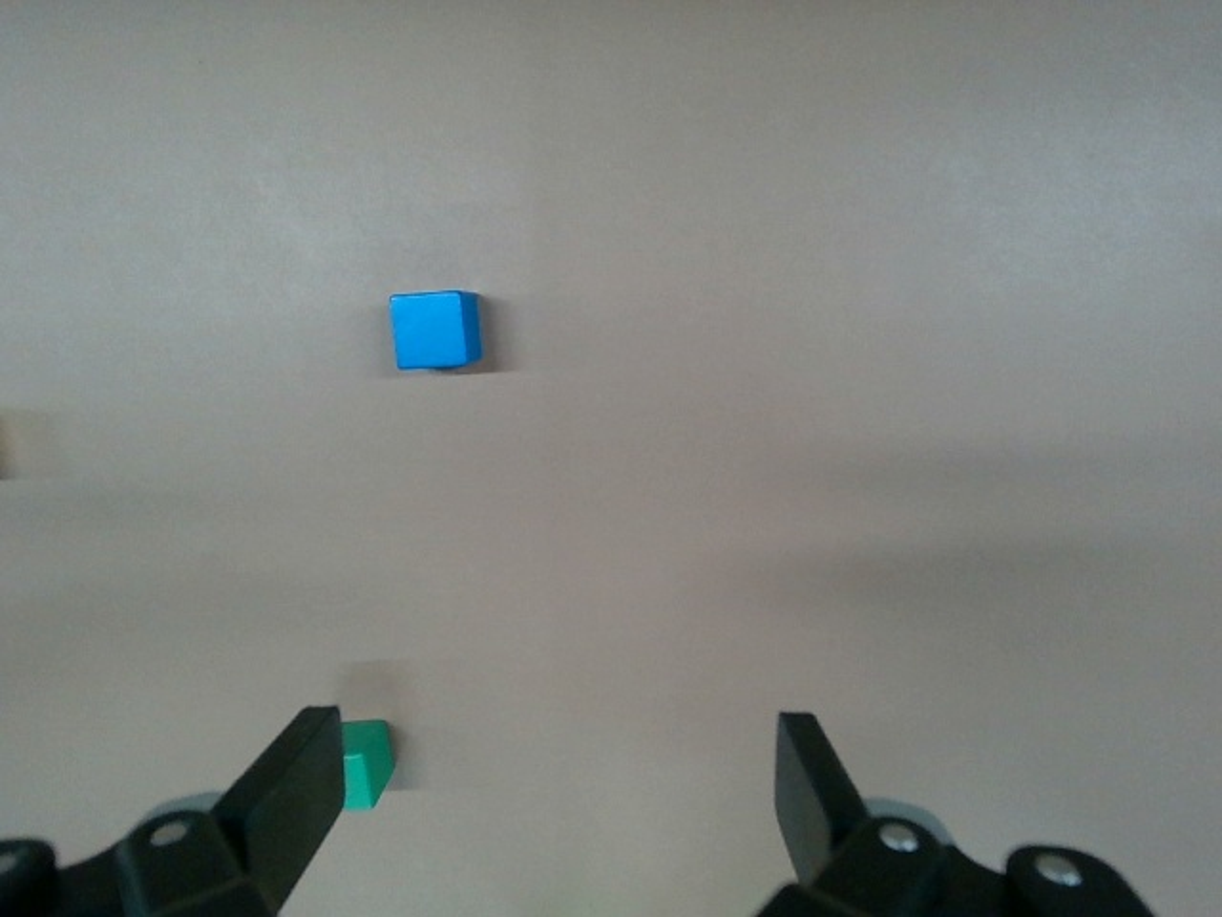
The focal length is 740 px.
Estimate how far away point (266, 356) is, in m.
0.544
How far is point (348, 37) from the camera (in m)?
0.497
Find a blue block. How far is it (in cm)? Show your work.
Position in the image: (436, 331)
Endpoints: (392, 335), (482, 326)
Size in pixels = sqrt((482 - 392)^2 + (335 - 326)^2) = 90 px
Physical size: about 6.1 cm
Depth = focal length * physical size / size in pixels = 740 * 6.1 / 90 = 50.2 cm
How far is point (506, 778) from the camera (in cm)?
61.1
